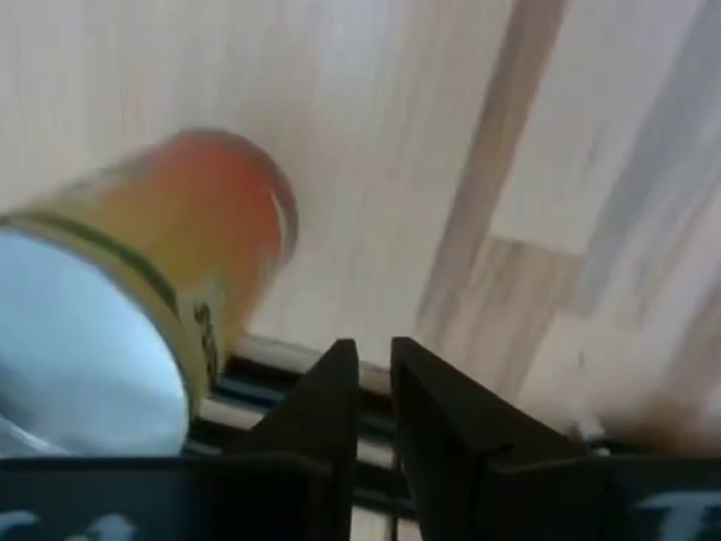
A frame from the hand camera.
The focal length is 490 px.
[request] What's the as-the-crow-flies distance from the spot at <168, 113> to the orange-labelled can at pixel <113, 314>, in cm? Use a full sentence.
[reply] The distance separating the spot at <168, 113> and the orange-labelled can at pixel <113, 314> is roughly 10.5 cm.
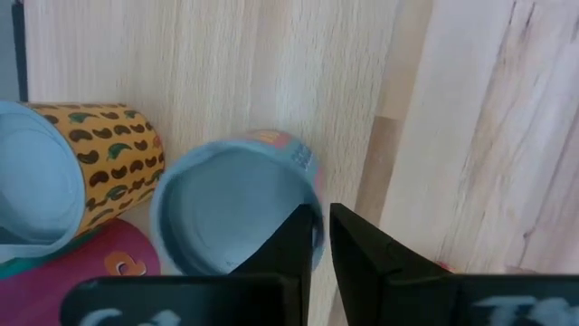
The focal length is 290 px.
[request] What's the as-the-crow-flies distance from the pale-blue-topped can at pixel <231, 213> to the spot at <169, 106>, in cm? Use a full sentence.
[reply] The distance separating the pale-blue-topped can at pixel <231, 213> and the spot at <169, 106> is roughly 7.8 cm.
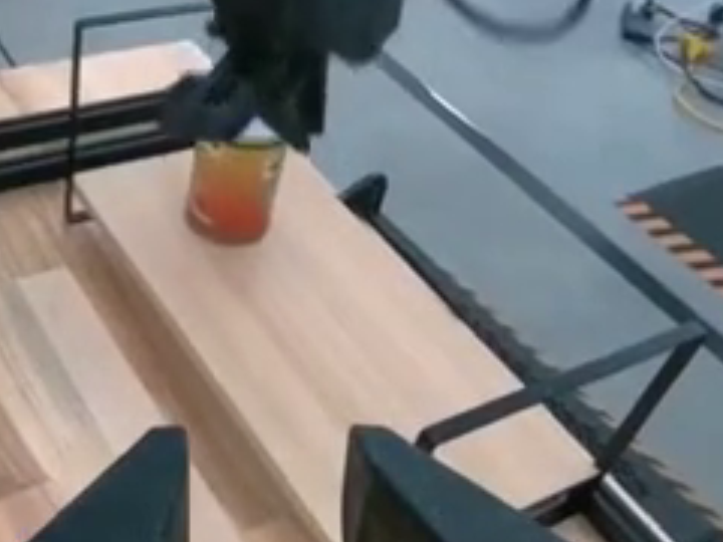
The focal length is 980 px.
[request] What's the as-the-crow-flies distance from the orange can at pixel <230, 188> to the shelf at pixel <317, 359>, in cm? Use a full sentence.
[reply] The distance separating the orange can at pixel <230, 188> and the shelf at pixel <317, 359> is roughly 14.7 cm.
